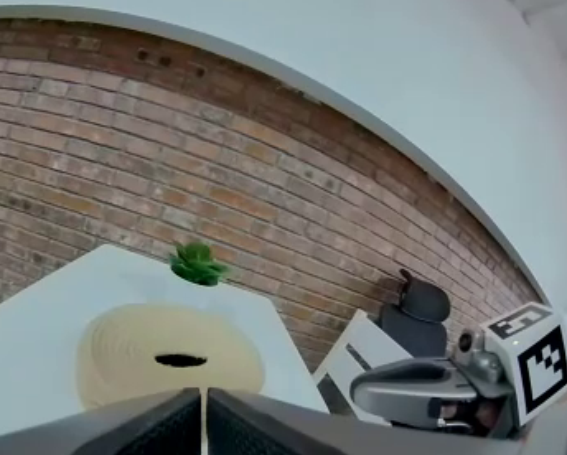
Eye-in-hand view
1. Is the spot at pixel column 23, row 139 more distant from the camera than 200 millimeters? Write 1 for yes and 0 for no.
1
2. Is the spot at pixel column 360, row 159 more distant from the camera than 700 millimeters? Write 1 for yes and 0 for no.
1
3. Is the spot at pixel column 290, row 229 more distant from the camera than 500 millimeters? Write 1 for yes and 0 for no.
1
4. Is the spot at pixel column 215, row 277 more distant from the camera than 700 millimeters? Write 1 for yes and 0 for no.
0
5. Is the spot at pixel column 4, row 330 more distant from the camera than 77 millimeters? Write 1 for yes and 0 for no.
1
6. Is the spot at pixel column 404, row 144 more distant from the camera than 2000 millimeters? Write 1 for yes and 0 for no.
0
